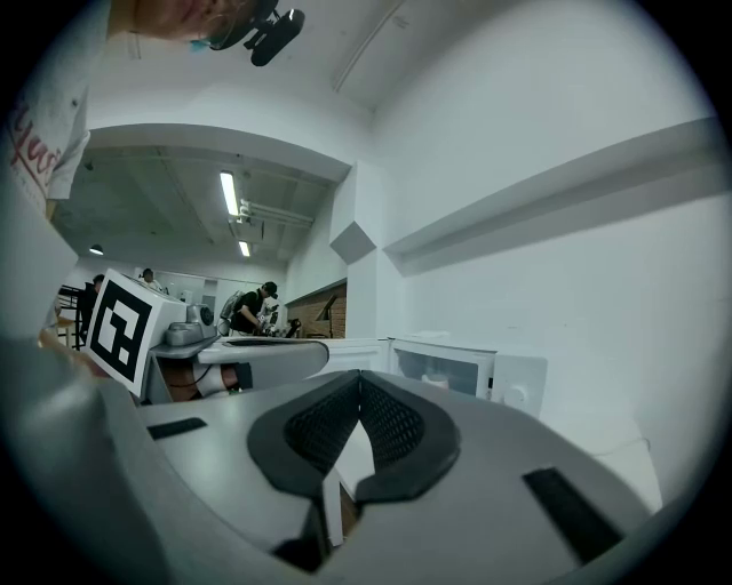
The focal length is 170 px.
closer one? the spot at (360, 213) / the spot at (311, 185)
Answer: spot at (360, 213)
Would you say the spot at (431, 287) lies more than 200 cm from where the camera is? Yes or no?
Answer: no
For the log: distance between the spot at (392, 383) and the spot at (229, 254) (centimeters)? Digits only.
Answer: 641.3
Report the depth value at the spot at (480, 395). I need it in centimeters. Digits only.
Answer: 28.6
Compute the depth of the spot at (392, 383) in camera coordinates. I need it in centimeters. Digits only.
Answer: 8.8
Guess how far the spot at (293, 401) is from the lens. I need it in centimeters. Digits only.
Answer: 6.3
Please tell me the depth of the spot at (229, 254) as seen from the camera. I need it in centimeters. Digits only.
Answer: 467.0
Please compute the straight-line distance between the spot at (311, 185) and the spot at (480, 395). I need it in centimeters. Digits only.
Answer: 324.1
